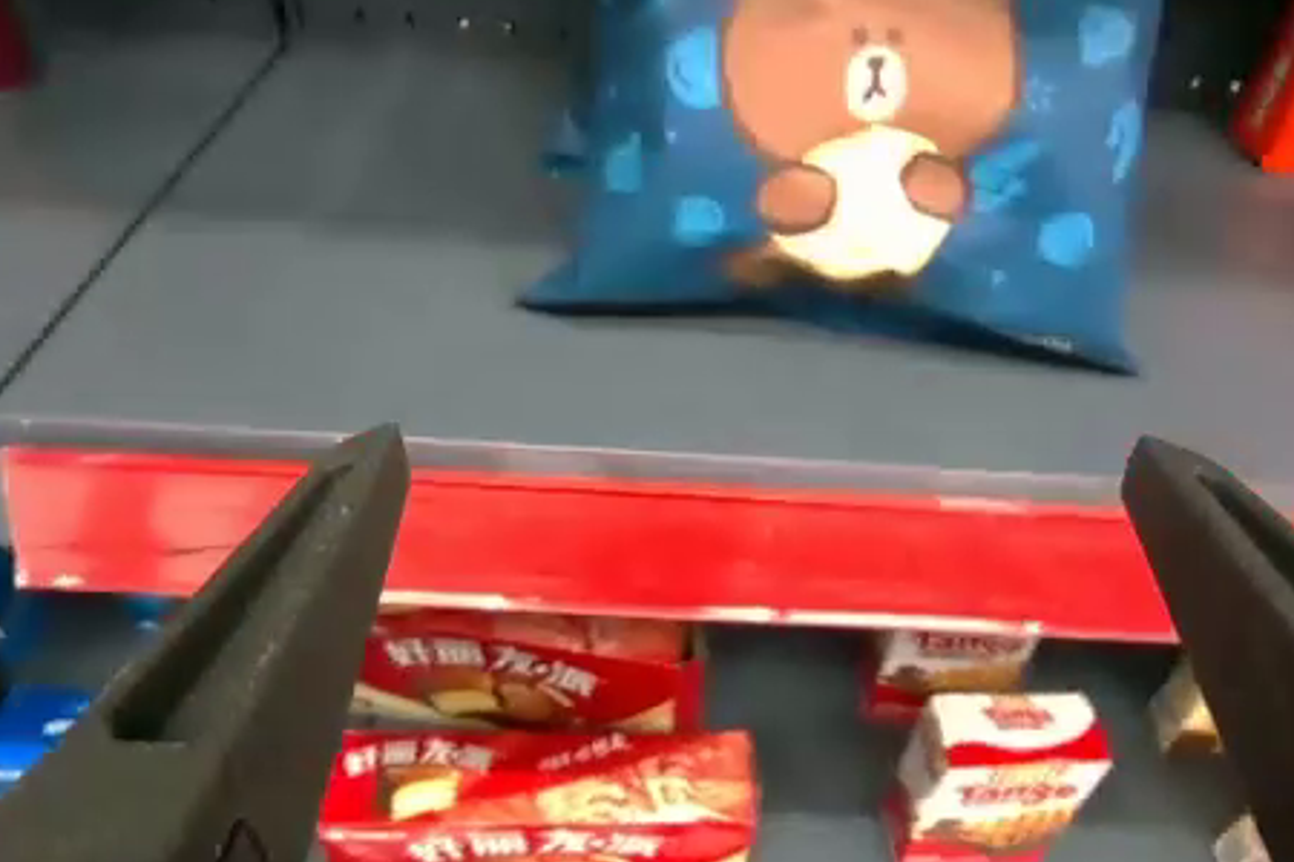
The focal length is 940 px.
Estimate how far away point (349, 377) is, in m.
0.284
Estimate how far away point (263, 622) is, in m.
0.089
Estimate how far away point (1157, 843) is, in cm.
64.2
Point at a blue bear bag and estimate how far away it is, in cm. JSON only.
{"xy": [855, 133], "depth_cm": 26.7}
